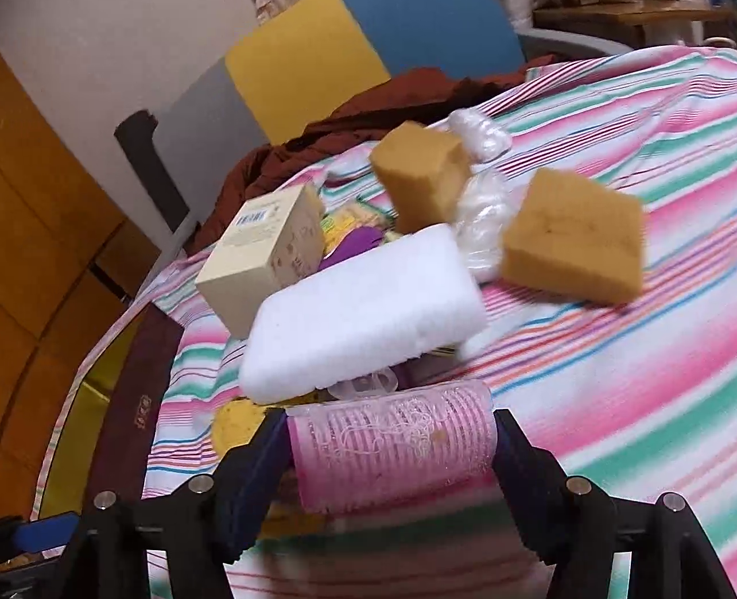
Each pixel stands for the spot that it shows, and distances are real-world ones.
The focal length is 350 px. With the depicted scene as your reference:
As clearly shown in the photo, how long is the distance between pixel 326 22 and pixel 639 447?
103.0cm

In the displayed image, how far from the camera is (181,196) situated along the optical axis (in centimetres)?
111.0

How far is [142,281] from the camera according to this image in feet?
4.28

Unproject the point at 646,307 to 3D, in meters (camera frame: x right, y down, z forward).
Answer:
(0.126, 0.002, 0.125)

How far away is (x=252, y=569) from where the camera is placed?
0.13 meters

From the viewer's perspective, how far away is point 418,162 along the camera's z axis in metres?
0.19

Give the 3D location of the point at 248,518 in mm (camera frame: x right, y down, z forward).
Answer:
(-29, 51, 69)

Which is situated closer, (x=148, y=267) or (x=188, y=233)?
(x=188, y=233)

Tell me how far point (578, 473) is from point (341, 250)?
0.636 ft

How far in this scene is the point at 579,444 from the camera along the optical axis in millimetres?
107

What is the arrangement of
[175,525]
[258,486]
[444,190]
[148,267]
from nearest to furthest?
1. [175,525]
2. [258,486]
3. [444,190]
4. [148,267]

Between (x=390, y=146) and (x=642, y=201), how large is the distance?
0.16 meters

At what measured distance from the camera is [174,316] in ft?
1.40

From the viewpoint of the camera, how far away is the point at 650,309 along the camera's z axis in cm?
12.3

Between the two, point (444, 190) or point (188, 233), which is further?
point (188, 233)

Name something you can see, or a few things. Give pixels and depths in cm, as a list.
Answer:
- cream box [262, 262]: 17.0 cm
- white foam block [361, 322]: 12.1 cm
- pink hair roller [394, 449]: 9.6 cm

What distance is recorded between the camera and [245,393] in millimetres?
130

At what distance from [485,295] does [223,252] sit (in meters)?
0.15
